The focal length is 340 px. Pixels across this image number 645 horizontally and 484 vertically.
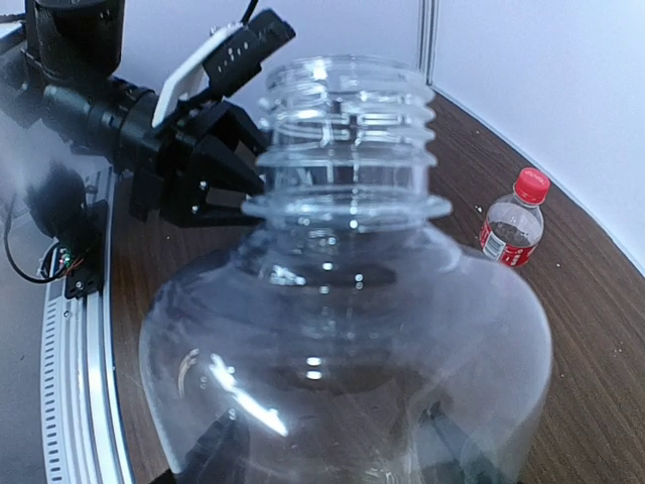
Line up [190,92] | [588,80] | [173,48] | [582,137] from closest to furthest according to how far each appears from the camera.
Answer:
1. [190,92]
2. [588,80]
3. [582,137]
4. [173,48]

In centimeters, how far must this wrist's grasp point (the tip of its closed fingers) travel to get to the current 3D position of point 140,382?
33.3

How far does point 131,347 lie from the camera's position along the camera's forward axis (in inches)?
13.91

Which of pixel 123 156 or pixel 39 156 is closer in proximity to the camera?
pixel 123 156

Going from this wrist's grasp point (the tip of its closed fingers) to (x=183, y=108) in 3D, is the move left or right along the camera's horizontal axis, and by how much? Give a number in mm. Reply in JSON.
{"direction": "left", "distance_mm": 89}

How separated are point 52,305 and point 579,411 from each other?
0.696 meters

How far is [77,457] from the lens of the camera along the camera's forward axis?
258 mm

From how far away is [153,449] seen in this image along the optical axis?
27.6 cm

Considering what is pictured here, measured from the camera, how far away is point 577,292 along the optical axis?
0.355 meters

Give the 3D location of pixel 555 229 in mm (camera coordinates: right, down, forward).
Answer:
(332, -16, 422)

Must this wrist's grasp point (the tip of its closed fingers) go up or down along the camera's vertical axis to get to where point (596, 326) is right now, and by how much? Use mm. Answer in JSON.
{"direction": "down", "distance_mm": 51}

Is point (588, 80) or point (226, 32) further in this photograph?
point (588, 80)

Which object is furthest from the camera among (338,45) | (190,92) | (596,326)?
(338,45)

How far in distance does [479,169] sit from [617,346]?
0.341 m

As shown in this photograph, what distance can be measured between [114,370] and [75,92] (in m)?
0.312

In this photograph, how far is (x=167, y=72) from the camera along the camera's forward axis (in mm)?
511

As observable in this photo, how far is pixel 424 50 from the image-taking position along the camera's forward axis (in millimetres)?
687

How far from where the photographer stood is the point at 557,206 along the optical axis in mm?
450

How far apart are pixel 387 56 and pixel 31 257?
2.713 ft

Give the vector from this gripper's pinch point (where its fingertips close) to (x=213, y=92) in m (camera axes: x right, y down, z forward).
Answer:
(-0.071, -0.144, 0.095)

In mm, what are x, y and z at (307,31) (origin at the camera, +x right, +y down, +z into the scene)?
(-37, -399, 572)

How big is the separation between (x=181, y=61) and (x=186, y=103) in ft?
1.422

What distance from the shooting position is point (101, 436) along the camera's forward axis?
0.912 ft

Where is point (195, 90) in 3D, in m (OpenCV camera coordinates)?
(-0.081, -0.091, 0.184)

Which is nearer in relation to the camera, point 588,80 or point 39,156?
point 39,156

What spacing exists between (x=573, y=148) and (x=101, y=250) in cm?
76.7

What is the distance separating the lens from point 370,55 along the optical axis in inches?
26.06
